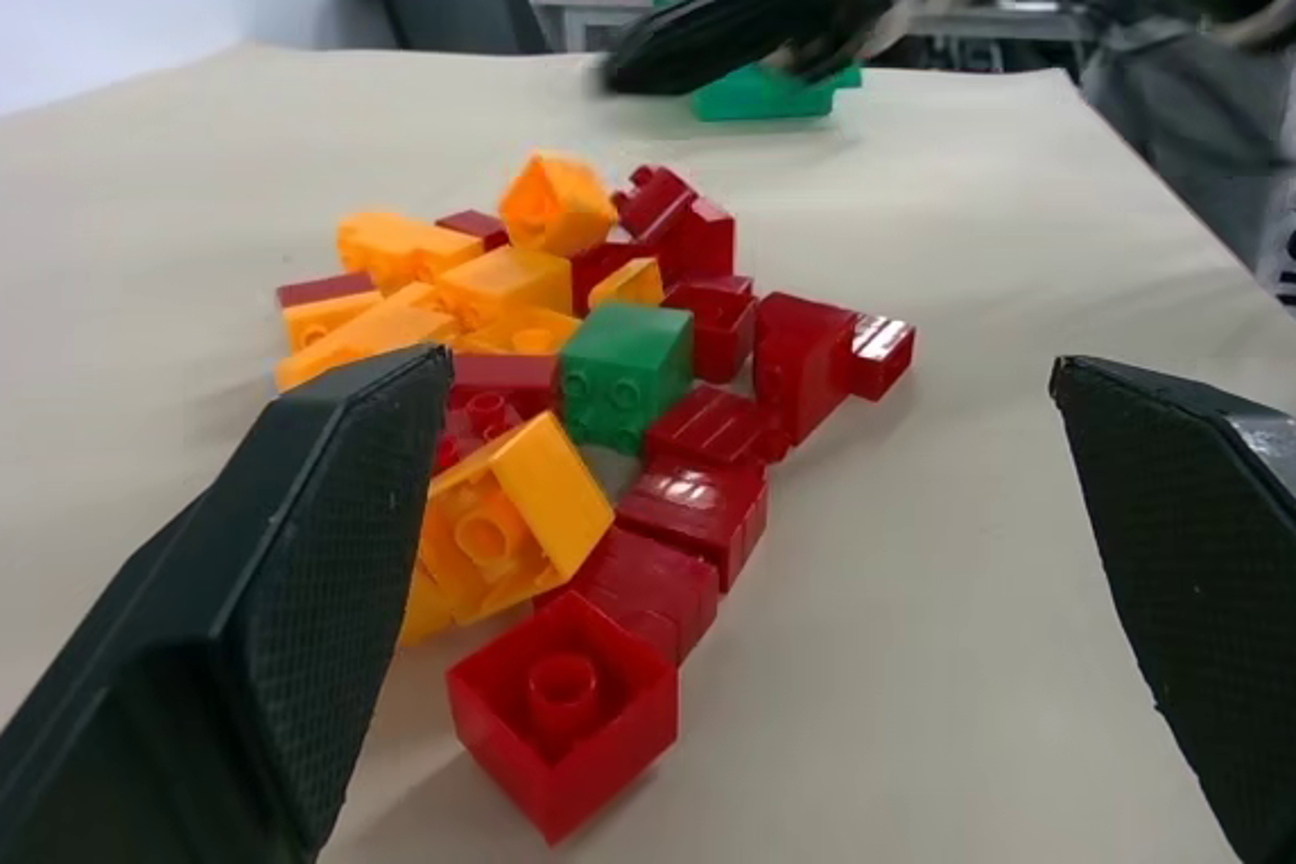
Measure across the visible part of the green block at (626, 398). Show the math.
Actual size ≈ 4.8 cm
Edge pixels: (626, 304), (626, 453)
Size in the image = 453 − 304 = 149 px
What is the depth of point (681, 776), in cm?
17.3
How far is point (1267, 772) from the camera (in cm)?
6.6
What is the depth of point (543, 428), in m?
0.189
